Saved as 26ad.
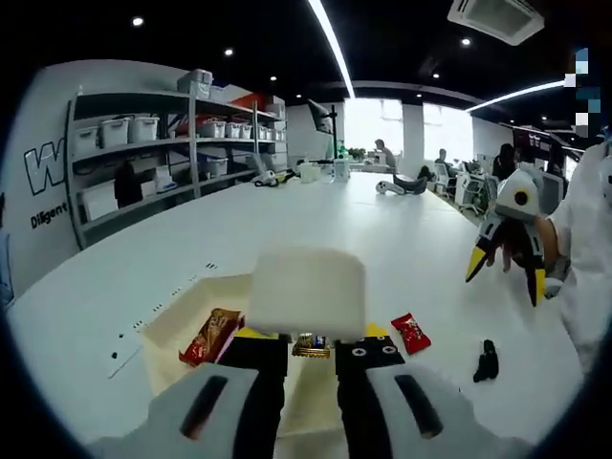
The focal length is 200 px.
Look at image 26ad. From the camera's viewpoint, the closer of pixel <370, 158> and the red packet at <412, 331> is the red packet at <412, 331>.
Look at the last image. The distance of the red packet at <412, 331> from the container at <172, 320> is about 25cm.
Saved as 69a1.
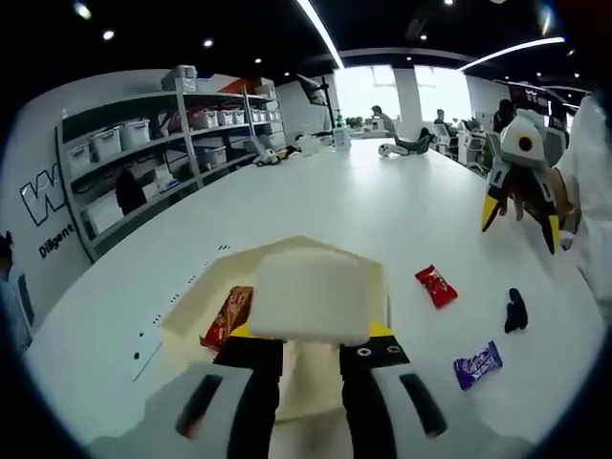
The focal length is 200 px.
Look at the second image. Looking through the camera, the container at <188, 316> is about 17cm away.
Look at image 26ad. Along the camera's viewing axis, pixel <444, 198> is 406cm out.
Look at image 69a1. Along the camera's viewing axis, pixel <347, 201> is 41cm out.
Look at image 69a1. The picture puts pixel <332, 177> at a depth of 60cm.
